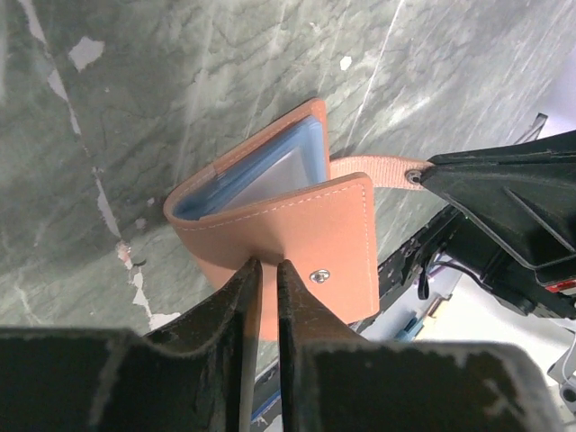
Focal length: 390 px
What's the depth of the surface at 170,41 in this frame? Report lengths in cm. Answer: 11.2 cm.
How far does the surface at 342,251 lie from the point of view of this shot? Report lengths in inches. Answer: 5.9 in.
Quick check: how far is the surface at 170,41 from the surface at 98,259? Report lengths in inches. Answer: 3.0 in.
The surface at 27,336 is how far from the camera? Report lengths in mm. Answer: 34 mm.
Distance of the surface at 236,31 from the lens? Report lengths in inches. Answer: 4.9 in.
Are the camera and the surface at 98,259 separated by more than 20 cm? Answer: No.
